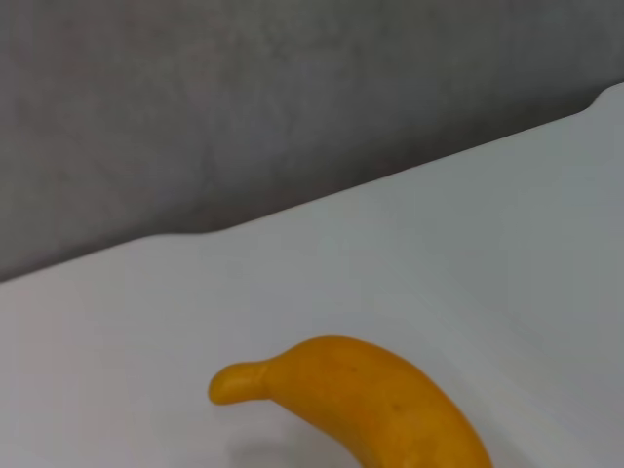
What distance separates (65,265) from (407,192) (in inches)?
9.50

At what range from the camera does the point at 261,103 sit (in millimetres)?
399

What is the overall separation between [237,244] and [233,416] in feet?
0.433

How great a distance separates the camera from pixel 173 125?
1.267 feet

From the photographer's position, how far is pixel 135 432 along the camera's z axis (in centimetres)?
30.1

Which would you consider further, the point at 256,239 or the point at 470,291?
the point at 256,239

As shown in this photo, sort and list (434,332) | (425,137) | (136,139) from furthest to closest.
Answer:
(425,137)
(136,139)
(434,332)

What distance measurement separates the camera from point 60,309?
0.373 m

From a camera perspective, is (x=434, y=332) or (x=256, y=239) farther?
(x=256, y=239)

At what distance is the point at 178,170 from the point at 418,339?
0.646 feet

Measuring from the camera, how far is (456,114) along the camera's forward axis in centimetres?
46.7

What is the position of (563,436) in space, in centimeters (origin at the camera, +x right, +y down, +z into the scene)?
(11.8, 9.2, 27.6)

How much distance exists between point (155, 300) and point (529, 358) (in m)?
0.219

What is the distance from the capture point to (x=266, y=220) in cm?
41.6

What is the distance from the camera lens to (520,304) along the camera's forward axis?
33.8 cm

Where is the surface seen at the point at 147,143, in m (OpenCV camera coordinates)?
(-0.102, -0.060, 0.387)

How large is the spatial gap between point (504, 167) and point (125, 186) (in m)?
0.269

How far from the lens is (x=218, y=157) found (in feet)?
1.350

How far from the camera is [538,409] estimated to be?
0.944 feet

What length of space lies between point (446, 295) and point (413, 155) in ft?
0.542

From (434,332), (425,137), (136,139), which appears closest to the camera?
(434,332)

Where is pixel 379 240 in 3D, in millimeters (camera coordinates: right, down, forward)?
(49, 2, 391)
